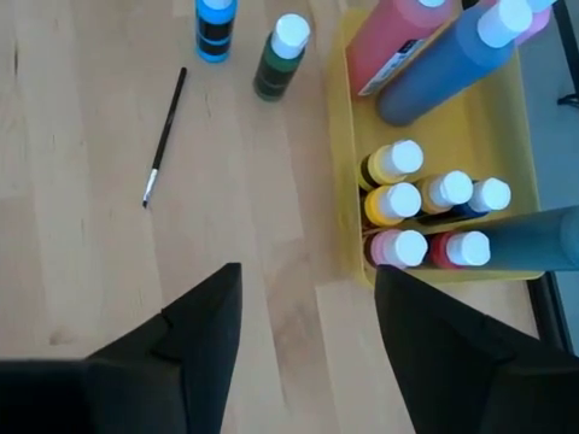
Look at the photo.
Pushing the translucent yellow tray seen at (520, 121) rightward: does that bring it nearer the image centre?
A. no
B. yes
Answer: A.
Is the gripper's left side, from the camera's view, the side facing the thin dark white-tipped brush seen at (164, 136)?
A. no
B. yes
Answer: B.
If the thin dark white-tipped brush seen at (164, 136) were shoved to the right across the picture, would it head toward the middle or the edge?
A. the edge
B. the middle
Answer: B.
